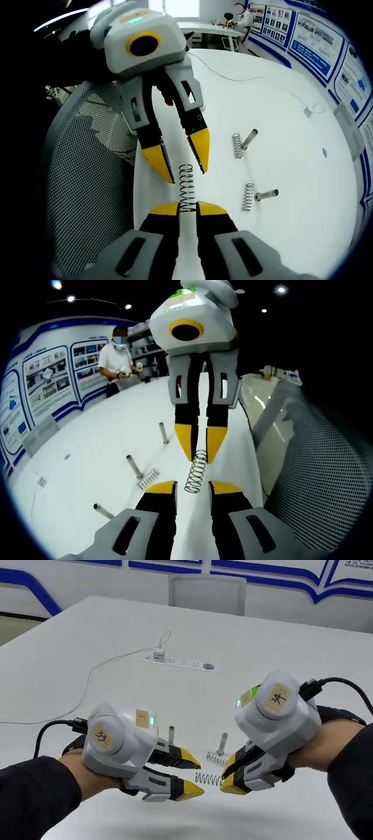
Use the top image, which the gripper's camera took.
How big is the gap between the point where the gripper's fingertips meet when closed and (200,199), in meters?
0.075

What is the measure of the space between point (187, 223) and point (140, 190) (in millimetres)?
100

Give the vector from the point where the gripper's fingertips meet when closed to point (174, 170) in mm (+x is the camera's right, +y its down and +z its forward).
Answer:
(-30, -15, 93)

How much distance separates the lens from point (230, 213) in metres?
0.179

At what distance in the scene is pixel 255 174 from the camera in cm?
21.2

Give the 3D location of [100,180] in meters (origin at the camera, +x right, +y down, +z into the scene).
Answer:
(-0.159, 0.065, 0.174)

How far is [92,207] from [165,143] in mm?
189

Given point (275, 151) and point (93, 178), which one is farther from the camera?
point (275, 151)

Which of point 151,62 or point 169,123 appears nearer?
point 151,62

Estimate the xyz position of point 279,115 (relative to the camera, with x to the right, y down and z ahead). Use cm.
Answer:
(27.6, -8.9, 29.3)

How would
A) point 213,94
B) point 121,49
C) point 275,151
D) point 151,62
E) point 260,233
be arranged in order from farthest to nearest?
1. point 213,94
2. point 275,151
3. point 260,233
4. point 151,62
5. point 121,49

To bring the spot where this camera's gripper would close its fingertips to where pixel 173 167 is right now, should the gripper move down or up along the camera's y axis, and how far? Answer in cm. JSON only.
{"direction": "up", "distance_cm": 2.0}

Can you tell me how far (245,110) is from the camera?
0.292 m

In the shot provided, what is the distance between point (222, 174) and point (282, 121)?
259mm

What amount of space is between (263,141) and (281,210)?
0.533 feet

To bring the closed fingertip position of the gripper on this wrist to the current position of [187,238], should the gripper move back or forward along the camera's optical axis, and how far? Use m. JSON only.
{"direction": "forward", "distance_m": 0.034}

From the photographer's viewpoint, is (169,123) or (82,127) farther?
(169,123)

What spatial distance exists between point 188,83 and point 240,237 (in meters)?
0.134

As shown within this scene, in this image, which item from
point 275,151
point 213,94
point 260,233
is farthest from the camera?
point 213,94

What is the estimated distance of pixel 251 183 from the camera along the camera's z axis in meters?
0.203

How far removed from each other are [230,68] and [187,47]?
28.6 centimetres

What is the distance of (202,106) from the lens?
11.9 centimetres

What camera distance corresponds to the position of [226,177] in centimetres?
21.1

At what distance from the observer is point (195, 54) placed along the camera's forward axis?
19.35 inches

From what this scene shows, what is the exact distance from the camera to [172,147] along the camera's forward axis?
0.241 meters

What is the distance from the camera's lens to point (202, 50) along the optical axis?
0.531 metres

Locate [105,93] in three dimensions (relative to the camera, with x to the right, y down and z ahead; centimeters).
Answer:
(-17.4, -10.8, 19.9)
